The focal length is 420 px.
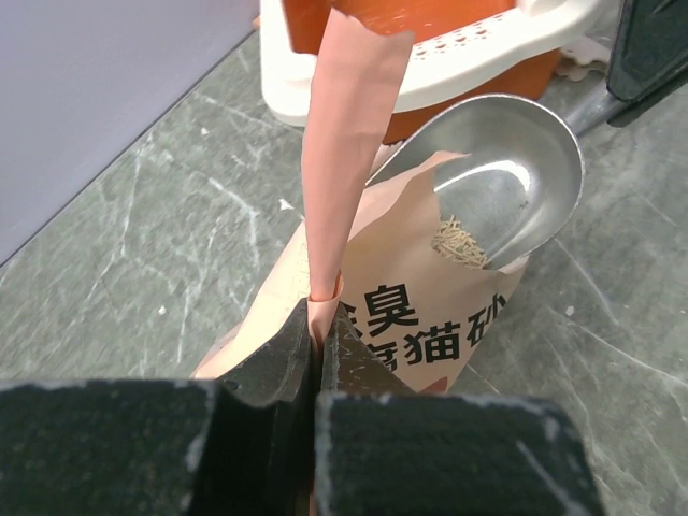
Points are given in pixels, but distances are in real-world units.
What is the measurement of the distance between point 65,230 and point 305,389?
628 millimetres

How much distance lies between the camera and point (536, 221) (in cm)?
20.3

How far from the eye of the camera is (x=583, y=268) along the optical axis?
0.33 meters

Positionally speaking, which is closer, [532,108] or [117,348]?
[532,108]

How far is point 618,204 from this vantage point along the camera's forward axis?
1.128 feet

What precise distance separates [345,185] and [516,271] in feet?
0.43

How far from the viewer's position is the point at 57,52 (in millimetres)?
516

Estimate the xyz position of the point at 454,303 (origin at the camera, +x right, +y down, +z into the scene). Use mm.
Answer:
(52, 20, 197)

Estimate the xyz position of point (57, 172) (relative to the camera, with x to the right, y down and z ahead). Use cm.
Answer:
(-40.8, -12.6, 59.6)

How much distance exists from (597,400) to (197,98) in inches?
23.64

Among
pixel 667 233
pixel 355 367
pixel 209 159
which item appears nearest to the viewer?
pixel 355 367

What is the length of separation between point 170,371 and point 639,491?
0.40 m

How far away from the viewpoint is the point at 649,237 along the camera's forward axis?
325 mm

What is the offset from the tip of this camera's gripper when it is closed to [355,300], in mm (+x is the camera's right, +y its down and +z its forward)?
(11, -1, 28)

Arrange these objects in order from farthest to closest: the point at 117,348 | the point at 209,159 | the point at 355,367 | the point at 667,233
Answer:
the point at 209,159 > the point at 117,348 > the point at 667,233 > the point at 355,367

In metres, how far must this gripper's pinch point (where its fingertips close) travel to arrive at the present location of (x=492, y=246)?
0.10

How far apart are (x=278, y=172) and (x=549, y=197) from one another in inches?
13.50

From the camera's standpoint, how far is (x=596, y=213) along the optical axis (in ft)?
1.14

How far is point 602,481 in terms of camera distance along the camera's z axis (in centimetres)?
27.3

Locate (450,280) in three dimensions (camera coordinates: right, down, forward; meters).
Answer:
(0.049, 0.009, 0.189)

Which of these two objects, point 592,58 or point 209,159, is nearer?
point 592,58

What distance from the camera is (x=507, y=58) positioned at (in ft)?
1.03

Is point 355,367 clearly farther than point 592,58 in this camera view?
No

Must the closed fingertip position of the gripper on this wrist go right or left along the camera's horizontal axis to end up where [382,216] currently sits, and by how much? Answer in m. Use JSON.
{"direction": "right", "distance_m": 0.021}

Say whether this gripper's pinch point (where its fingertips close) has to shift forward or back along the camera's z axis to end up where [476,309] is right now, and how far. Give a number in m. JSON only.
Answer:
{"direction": "forward", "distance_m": 0.054}

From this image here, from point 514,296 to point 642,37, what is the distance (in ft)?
0.69

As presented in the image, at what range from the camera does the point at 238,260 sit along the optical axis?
454 mm
